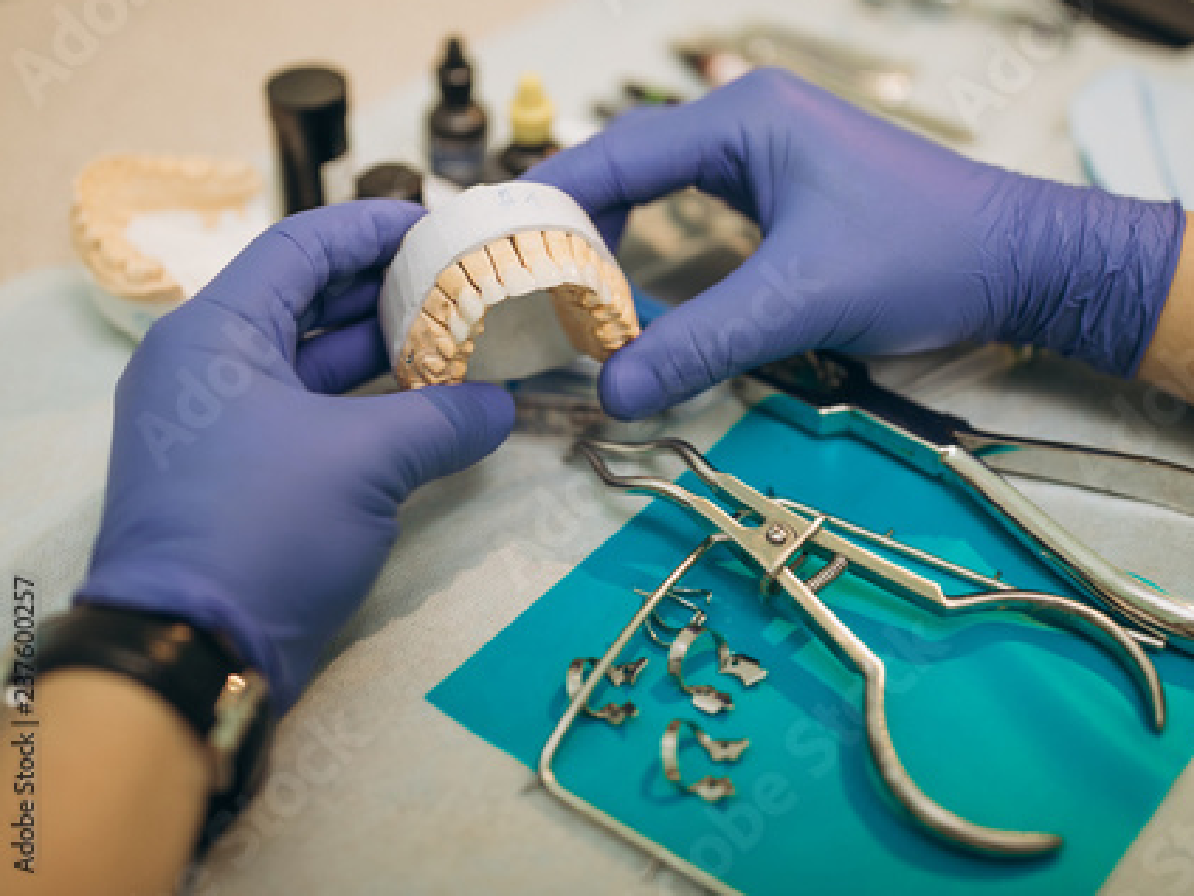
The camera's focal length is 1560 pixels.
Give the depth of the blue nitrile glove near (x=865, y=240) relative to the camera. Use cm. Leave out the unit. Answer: 41.5
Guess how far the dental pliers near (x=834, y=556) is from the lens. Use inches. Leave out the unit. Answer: 14.7
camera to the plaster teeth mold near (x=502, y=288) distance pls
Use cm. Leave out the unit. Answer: 36.5
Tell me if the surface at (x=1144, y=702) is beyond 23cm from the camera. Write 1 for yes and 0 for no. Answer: 1
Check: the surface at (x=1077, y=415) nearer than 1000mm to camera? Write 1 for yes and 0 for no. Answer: 1
